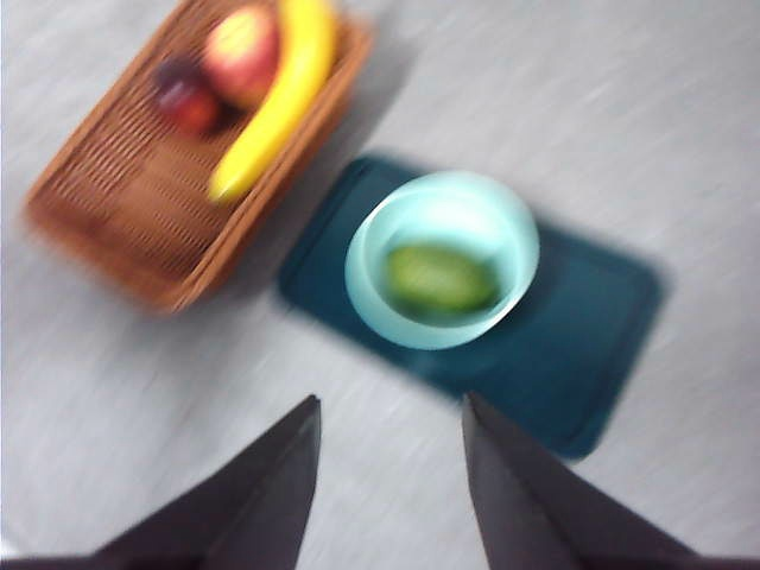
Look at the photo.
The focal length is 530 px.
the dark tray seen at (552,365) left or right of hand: Right.
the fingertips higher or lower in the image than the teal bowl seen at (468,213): Lower.
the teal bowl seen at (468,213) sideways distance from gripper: Right 57 mm.
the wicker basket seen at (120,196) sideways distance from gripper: Left 241 mm.
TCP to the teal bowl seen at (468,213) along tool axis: 277 mm.
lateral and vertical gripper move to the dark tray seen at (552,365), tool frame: Right 114 mm; down 117 mm.
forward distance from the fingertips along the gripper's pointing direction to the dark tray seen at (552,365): 225 mm.
